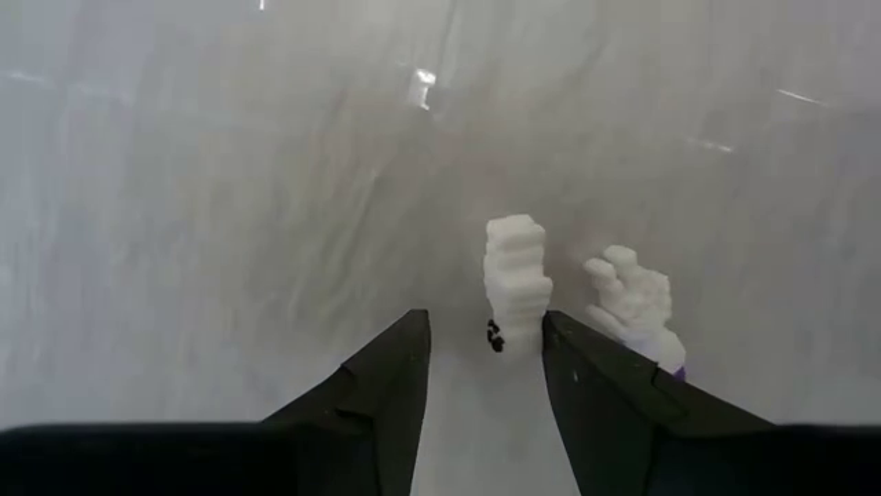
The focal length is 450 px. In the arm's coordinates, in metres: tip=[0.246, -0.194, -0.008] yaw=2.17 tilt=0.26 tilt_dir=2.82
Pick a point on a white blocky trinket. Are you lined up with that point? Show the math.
White blocky trinket: at (516, 280)
Spot straight below the gripper: (485, 330)
Error right in the picture ≈ 0.002 m
Error up in the picture ≈ 0.016 m
Picture right, in the arm's axes = (cos(yaw), sin(yaw)) = (cos(2.17), sin(2.17)) = (-0.564, 0.826)
Picture up, in the arm's axes = (-sin(yaw), cos(yaw)) = (-0.826, -0.564)
Move = error right · picture right + error up · picture up = 0.002 · (-0.564, 0.826) + 0.016 · (-0.826, -0.564) = (-0.014, -0.007) m
New position = tip + move = (0.246, -0.194) + (-0.014, -0.007) = (0.232, -0.201) m
Distance to move = √((-0.014)² + (-0.007)²) = 0.016 m
Lined up (within 0.02 m)? 0.016 < 0.02, so yes
